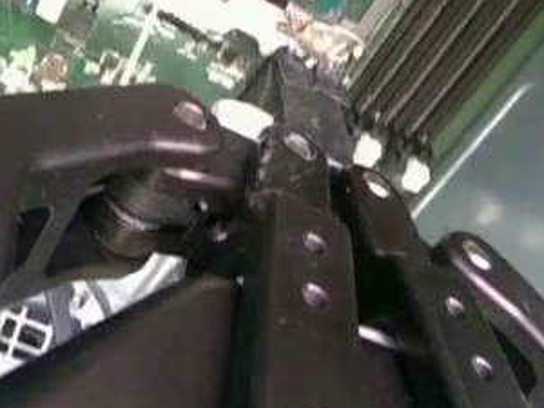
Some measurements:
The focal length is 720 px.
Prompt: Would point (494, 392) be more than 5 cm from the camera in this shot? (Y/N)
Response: Y

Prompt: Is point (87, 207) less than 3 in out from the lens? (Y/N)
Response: N

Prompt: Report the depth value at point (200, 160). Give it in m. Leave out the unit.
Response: 0.109

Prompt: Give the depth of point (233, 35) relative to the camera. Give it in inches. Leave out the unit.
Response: 9.3

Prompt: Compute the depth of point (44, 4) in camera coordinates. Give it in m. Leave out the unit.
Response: 0.210

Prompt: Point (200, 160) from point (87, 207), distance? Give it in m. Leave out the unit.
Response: 0.018

